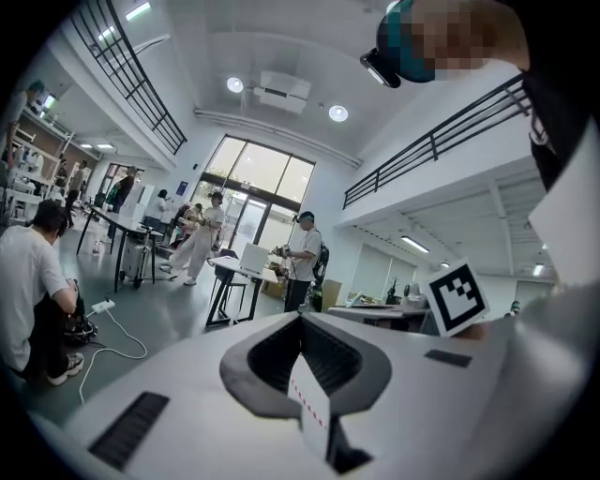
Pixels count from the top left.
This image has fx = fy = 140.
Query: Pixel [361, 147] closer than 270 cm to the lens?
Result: no
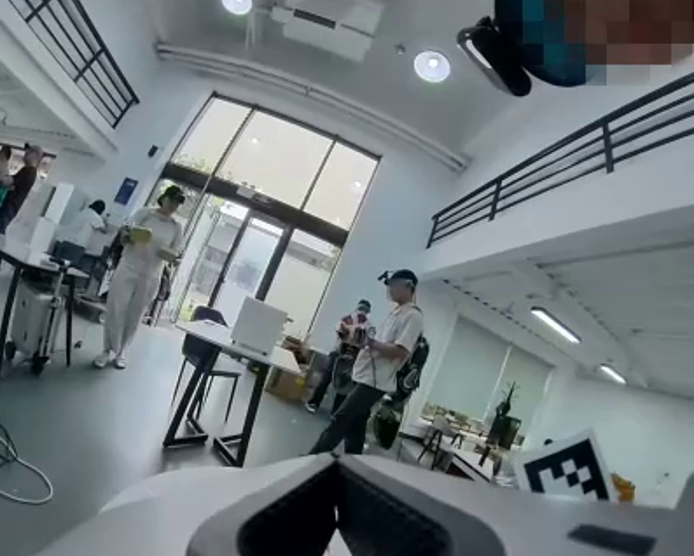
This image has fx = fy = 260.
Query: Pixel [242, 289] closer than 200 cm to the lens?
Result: no
